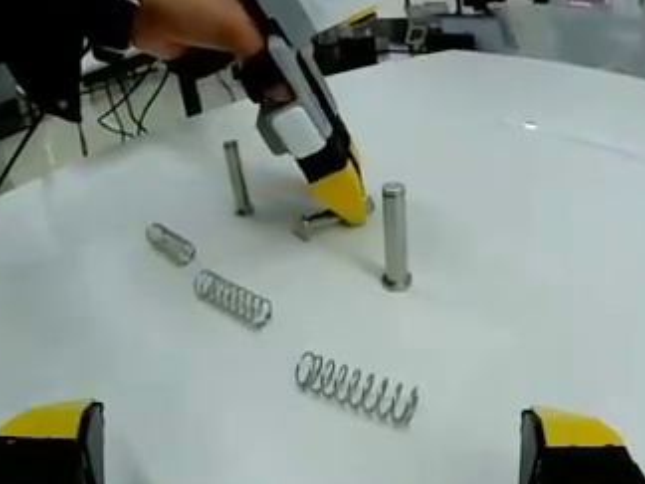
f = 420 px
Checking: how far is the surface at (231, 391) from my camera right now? The depth is 0.178 m.
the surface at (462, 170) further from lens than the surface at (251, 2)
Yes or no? Yes
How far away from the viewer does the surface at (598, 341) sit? Maybe 0.170 m.
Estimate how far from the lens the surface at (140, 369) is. It's roughly 0.193 m from the lens.
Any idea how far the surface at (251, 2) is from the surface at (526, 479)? It comes to 0.244 m.
